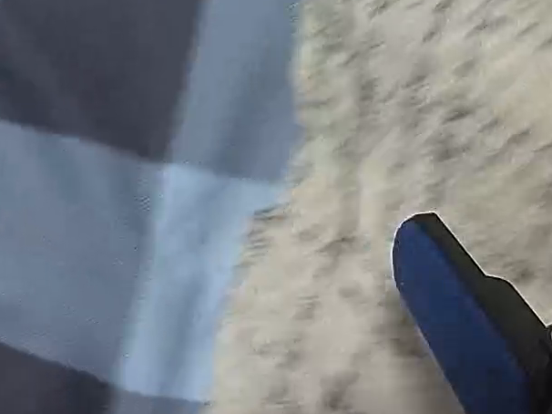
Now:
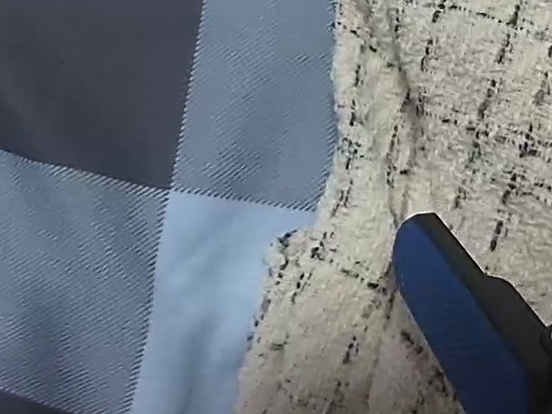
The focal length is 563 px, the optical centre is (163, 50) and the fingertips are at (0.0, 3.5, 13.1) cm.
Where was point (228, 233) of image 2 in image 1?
[216, 205]
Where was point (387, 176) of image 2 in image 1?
[340, 150]
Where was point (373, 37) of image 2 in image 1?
[331, 36]
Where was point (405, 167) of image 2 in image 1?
[353, 141]
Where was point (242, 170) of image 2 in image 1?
[231, 149]
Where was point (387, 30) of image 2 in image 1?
[342, 29]
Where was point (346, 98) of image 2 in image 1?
[306, 86]
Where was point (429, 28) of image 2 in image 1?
[371, 22]
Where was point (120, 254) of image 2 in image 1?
[122, 223]
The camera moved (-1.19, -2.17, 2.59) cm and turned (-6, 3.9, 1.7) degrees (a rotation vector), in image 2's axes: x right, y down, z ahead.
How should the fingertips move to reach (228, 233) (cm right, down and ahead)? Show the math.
In image 1: (216, 205)
Lens distortion: small
Without the rotation = (216, 205) rotated by (6, -3.9, -1.7) degrees = (180, 142)
Disparity in y = 142 - 233 = -91 px
Pixels from centre = 142 - 50 = 92 px
Depth = (focal length * move down - pixels from centre * move ahead) / disparity = (563 * (-2.17) - 92 * 2.59) / (-91) = (-1221.71 - 238.28) / (-91) = -1459.99 / (-91) = 16.0 cm
Right of the camera ≈ 1.9 cm
Down from the camera ≈ 5.4 cm
From the fingertips = (right, down, depth) - fingertips = (1.9, 5.4, 16.0) - (0.0, 3.5, 13.1) = (1.9, 1.9, 2.9) cm
Between the fingers? no
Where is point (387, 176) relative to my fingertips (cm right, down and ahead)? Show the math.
In image 1: (340, 150)
Lens distortion: significant, but it mostly cancels in the depth
Without the rotation = (340, 150) rotated by (6, -3.9, -1.7) degrees = (299, 84)
Disparity in y = 84 - 176 = -92 px
Pixels from centre = 84 - 50 = 34 px
Depth = (focal length * move down - pixels from centre * move ahead) / disparity = (563 * (-2.17) - 34 * 2.59) / (-92) = (-1221.71 - 88.06) / (-92) = -1309.77 / (-92) = 14.2 cm
Right of the camera ≈ 6.1 cm
Down from the camera ≈ 3.4 cm
From the fingertips = (right, down, depth) - fingertips = (6.1, 3.4, 14.2) - (0.0, 3.5, 13.1) = (6.1, -0.1, 1.1) cm
Between the fingers? no
